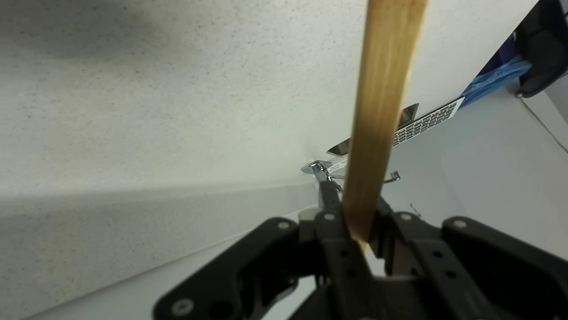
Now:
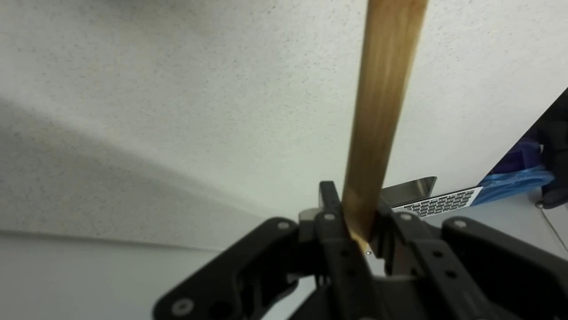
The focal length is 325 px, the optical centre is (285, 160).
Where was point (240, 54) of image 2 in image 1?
[141, 61]
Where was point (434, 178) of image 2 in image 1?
[416, 105]
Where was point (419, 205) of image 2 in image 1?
[404, 130]
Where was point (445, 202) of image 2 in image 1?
[429, 120]
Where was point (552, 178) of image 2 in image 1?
[529, 66]
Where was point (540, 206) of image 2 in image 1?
[520, 95]
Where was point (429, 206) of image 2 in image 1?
[414, 128]
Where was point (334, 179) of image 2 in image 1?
[313, 138]
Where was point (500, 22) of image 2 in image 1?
out of view
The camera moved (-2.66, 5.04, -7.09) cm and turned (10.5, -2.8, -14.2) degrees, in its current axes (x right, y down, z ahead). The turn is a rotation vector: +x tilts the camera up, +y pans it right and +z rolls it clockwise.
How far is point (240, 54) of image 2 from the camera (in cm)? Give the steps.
Match in image 1: (141, 61)
Lens distortion: small
Corrected for the turn = (141, 61) rotated by (-10.5, 2.8, 14.2) degrees = (185, 96)
Disparity in x = 185 - 240 = -55 px
Pixels from centre = 185 - 285 = -100 px
Depth = (focal length * move right - pixels from centre * move ahead) / disparity = (325 * (-2.66) - (-100) * (-7.09)) / (-55) = (-864.5 - 709) / (-55) = -1573.5 / (-55) = 28.6 cm
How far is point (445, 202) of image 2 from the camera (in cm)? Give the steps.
Match in image 1: (429, 120)
Lens distortion: small
Corrected for the turn = (429, 120) rotated by (-10.5, 2.8, 14.2) degrees = (447, 219)
Disparity in y = 219 - 202 = 17 px
Pixels from centre = 219 - 160 = 59 px
Depth = (focal length * move down - pixels from centre * move ahead) / disparity = (325 * 5.04 - 59 * (-7.09)) / 17 = (1638 - (-418.31)) / 17 = 2056.31 / 17 = 121.0 cm
